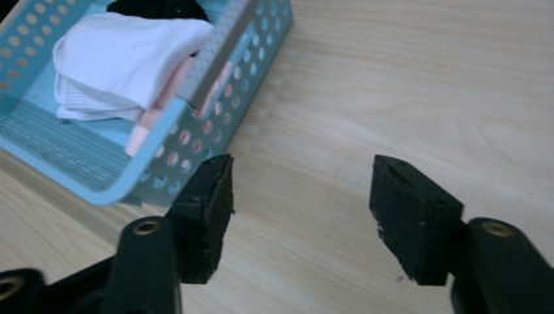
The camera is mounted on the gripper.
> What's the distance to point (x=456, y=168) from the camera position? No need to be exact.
18 cm
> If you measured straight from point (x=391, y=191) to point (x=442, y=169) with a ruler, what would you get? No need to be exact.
12 cm
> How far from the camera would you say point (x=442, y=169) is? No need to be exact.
18 cm
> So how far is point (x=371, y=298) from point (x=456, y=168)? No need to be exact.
10 cm
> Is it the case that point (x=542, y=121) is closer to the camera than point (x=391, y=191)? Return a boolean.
false
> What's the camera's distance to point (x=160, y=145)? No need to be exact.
14 cm
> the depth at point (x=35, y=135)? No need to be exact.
26 cm
